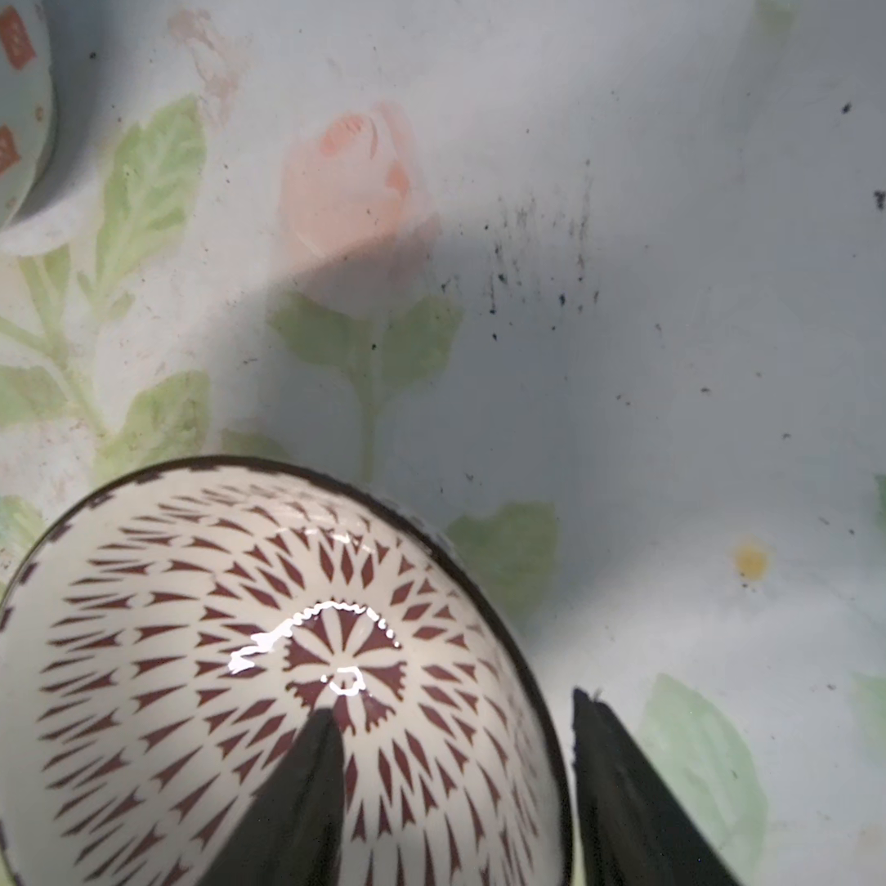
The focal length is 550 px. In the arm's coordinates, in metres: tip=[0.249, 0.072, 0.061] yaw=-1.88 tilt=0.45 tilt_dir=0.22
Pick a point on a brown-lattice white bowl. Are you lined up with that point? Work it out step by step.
Brown-lattice white bowl: pixel (227, 597)
Spot straight below the gripper: (496, 600)
Offset right in the picture ≈ -0.066 m
Offset up in the picture ≈ 0.002 m
Picture right, in the arm's axes = (cos(yaw), sin(yaw)) = (cos(-1.88), sin(-1.88)) = (-0.304, -0.953)
Picture up, in the arm's axes = (-sin(yaw), cos(yaw)) = (0.953, -0.304)
Move = offset right × picture right + offset up × picture up = -0.066 × (-0.304, -0.953) + 0.002 × (0.953, -0.304) = (0.022, 0.062) m
Target = tip + move = (0.249, 0.072) + (0.022, 0.062) = (0.271, 0.134) m
Length of the move = √(0.022² + 0.062²) = 0.066 m
Lined up (within 0.02 m)? 0.066 ≥ 0.02, so no
